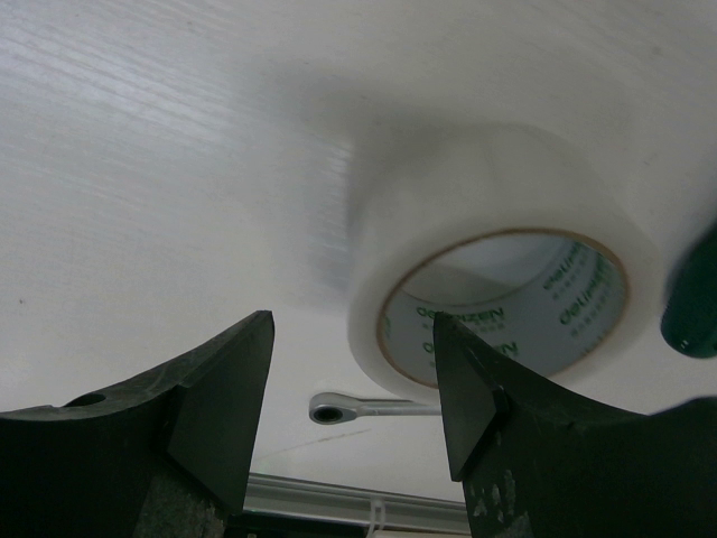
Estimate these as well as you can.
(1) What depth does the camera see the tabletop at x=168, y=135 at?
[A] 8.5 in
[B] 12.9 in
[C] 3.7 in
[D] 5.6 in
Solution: D
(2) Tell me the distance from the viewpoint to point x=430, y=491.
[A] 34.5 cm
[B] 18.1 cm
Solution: A
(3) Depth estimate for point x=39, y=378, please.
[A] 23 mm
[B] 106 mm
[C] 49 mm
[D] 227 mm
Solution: D
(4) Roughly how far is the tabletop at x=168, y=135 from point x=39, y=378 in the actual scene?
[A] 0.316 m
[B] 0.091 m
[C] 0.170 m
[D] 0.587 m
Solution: C
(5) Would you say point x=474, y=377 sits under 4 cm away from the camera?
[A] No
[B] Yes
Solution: A
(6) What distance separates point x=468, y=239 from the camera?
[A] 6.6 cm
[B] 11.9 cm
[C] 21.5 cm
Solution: B
